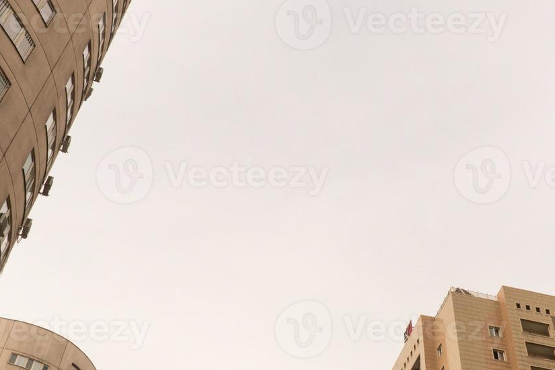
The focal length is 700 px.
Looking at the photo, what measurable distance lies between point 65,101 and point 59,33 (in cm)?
383

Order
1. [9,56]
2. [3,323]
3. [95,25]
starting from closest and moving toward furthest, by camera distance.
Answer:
[9,56]
[95,25]
[3,323]

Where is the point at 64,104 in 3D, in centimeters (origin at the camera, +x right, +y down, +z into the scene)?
(-1078, -410, 3724)

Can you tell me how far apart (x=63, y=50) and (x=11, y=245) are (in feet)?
32.1

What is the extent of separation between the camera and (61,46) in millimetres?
35165

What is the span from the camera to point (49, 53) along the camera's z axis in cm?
3401

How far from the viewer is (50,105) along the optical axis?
114 ft

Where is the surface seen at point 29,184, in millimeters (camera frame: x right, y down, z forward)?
(-11707, 3, 34728)

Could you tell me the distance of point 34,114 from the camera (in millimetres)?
33111

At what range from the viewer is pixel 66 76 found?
1431 inches

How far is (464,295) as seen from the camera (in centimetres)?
6745

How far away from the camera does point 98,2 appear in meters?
38.9

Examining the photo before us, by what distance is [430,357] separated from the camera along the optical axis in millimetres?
67272

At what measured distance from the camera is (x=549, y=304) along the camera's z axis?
6699cm

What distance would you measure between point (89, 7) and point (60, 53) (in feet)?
13.9

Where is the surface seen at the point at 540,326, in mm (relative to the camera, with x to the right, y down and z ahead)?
(25338, 13661, 64994)

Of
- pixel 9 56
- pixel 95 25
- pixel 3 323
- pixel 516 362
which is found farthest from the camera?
pixel 3 323

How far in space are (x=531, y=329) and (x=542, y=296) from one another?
467cm

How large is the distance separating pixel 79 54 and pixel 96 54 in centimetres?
307

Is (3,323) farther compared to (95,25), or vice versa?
(3,323)

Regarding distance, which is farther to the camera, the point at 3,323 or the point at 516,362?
the point at 3,323

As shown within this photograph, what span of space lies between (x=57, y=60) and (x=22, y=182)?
615 centimetres

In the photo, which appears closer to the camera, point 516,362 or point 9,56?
point 9,56
